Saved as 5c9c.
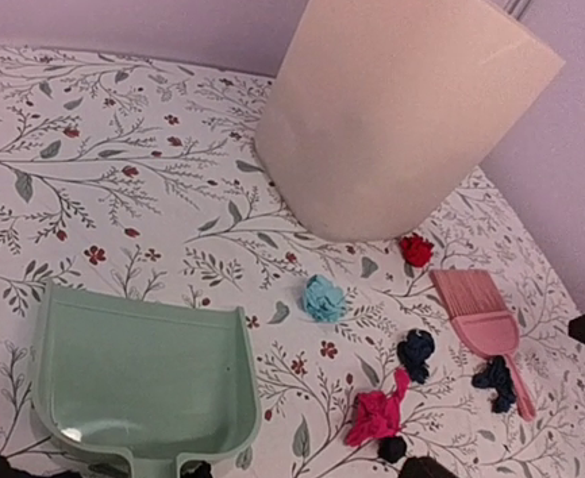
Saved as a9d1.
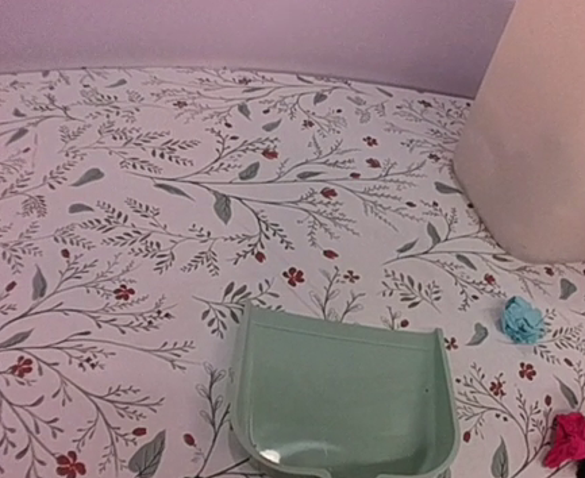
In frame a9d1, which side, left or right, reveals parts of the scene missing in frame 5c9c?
left
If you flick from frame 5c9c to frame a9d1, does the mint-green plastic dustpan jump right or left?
right
